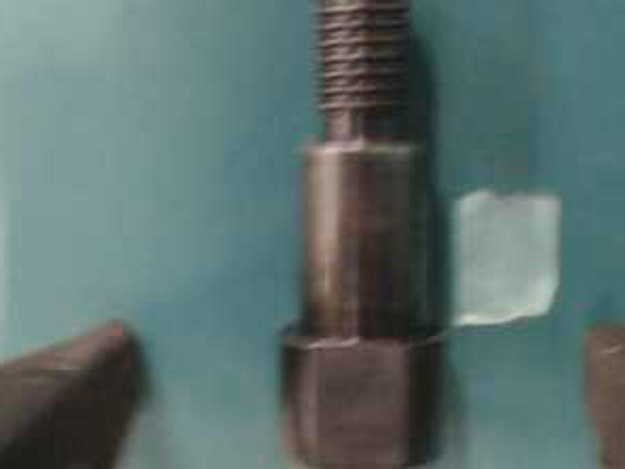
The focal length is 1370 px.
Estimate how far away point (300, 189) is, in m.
0.163
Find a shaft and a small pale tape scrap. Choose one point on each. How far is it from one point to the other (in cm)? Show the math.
Shaft: pixel (355, 345), depth ≈ 15.2 cm
Small pale tape scrap: pixel (509, 258), depth ≈ 16.5 cm
Difference in the image plane ≈ 2.1 cm
Depth difference = 16.5 − 15.2 = 1.3 cm
Total distance = √(difference in the image plane² + depth difference²) = √(2.1² + 1.3²) = 2.5 cm
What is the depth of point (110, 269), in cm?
16.6
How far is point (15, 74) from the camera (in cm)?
16.1
